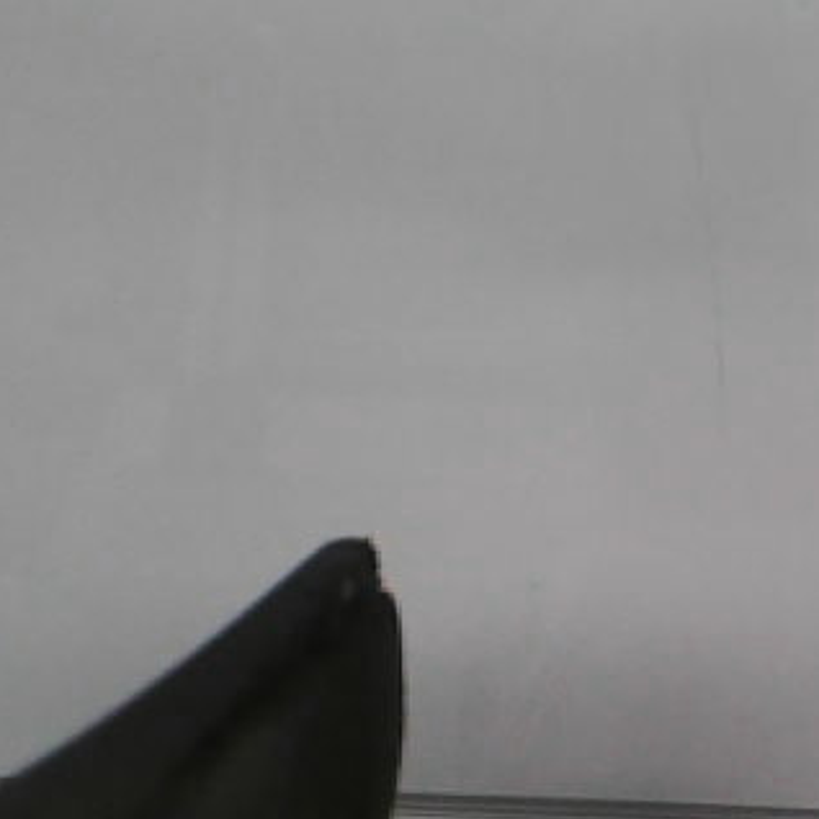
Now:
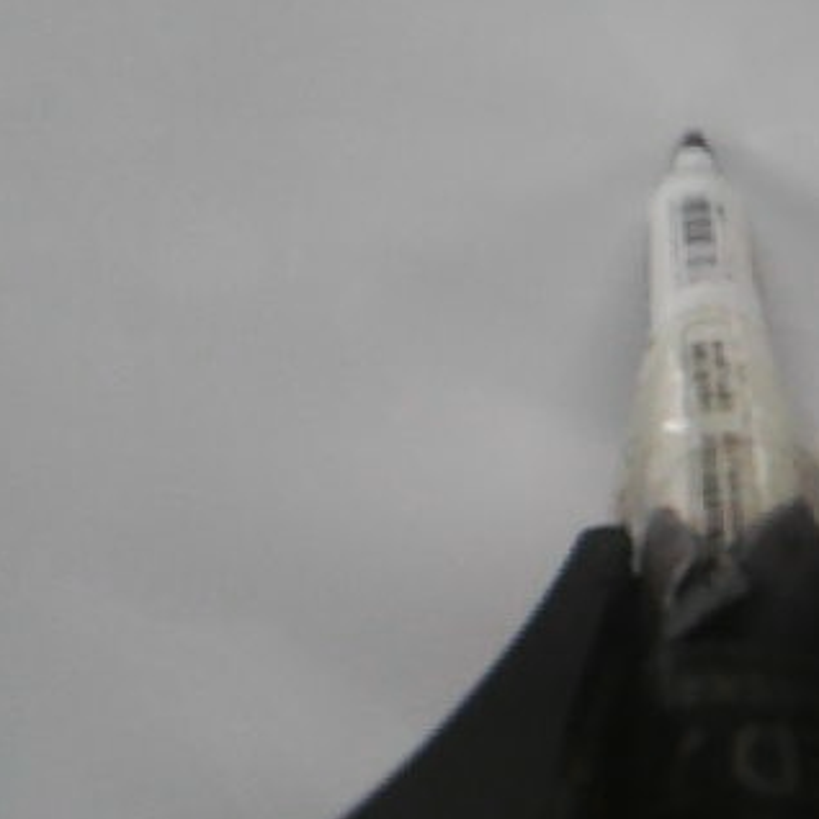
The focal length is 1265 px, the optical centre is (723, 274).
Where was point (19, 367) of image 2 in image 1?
out of view
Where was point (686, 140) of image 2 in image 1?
out of view
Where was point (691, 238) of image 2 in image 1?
out of view
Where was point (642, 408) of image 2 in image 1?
out of view
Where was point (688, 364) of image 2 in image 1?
out of view
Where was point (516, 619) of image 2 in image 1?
out of view
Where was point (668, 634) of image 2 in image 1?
on the gripper
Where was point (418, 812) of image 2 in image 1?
on the gripper
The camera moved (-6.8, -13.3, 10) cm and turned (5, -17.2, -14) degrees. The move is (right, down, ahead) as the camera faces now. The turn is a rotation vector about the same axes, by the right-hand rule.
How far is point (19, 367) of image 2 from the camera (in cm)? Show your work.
Same point in image 1: out of view, so can't triangulate
Estimated depth ≈ 27.3 cm
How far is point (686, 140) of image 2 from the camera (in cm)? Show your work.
Same point in image 1: out of view, so can't triangulate
Estimated depth ≈ 21.0 cm
